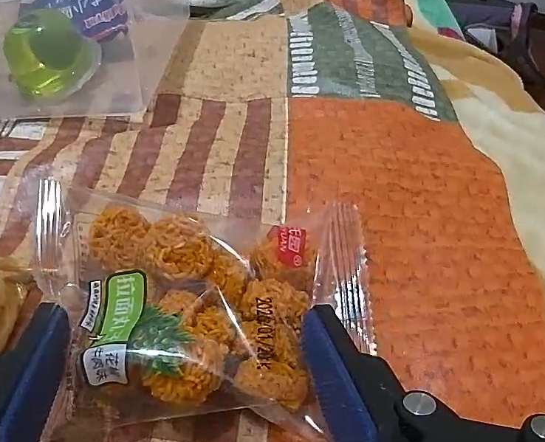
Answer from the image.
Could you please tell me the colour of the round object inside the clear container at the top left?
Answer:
The round object in the clear container is green.
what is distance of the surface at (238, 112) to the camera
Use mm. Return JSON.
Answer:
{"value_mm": 228}
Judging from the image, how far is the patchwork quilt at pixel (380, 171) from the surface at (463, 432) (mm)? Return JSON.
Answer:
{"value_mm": 132}
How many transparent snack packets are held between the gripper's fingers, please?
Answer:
Just one packet.
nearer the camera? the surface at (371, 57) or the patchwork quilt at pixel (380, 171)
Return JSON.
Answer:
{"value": "patchwork quilt at pixel (380, 171)"}
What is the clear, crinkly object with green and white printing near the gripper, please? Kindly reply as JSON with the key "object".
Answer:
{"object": "snack packet"}
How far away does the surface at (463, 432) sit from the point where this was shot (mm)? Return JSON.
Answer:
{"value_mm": 72}
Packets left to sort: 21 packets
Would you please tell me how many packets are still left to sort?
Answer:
There are 21 packets left to sort.
